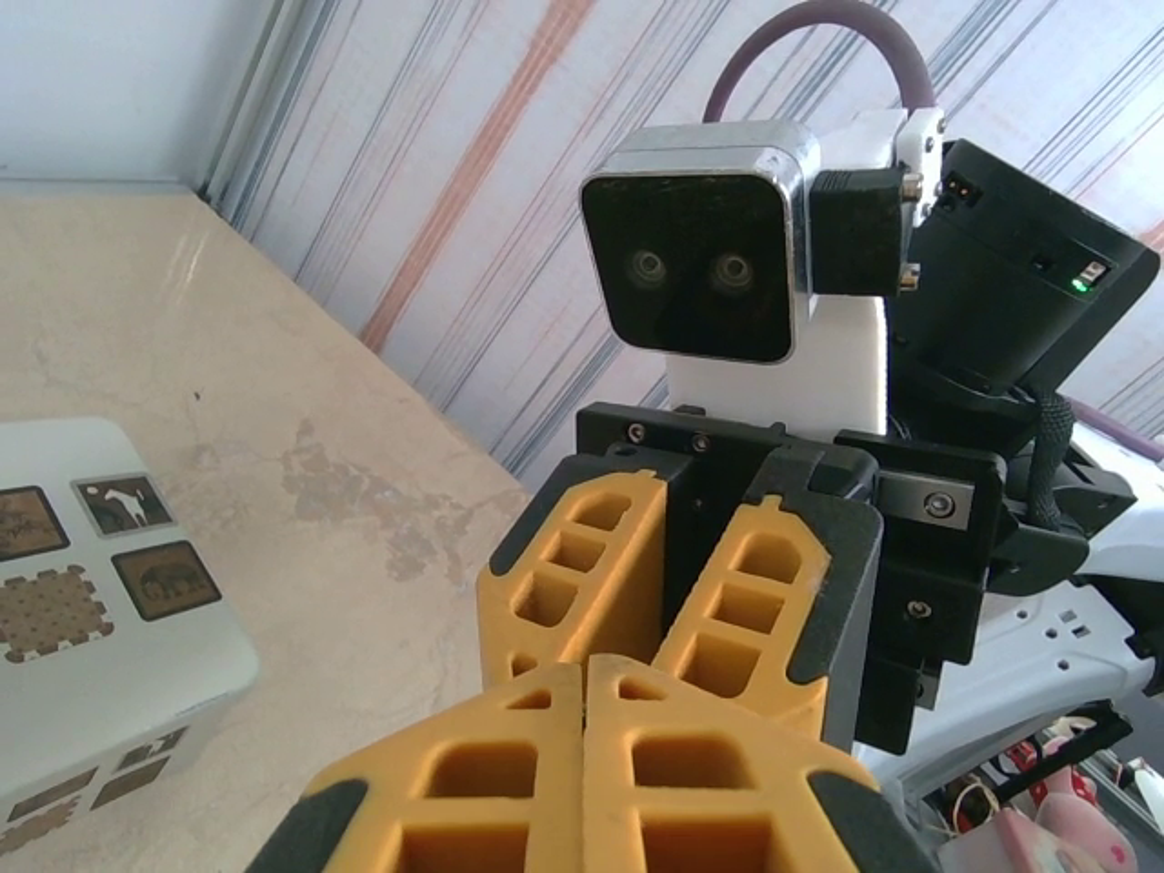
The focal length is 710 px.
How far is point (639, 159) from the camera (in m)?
0.137
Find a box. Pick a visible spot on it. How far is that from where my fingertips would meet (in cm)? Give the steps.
Where the fingertips would meet: at (580, 690), depth ≈ 9.4 cm
Box: at (128, 655), depth ≈ 30.4 cm
Forward = object depth - fingertip depth = 30.4 - 9.4 = 21.0 cm
Right of the fingertips ≈ -19.5 cm
Down from the fingertips ≈ 6.3 cm
Total distance = √(forward² + right² + down²) = √(21.0² + (-19.5)² + 6.3²) = 29.3 cm
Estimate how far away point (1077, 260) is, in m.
0.177
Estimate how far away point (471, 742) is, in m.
0.071
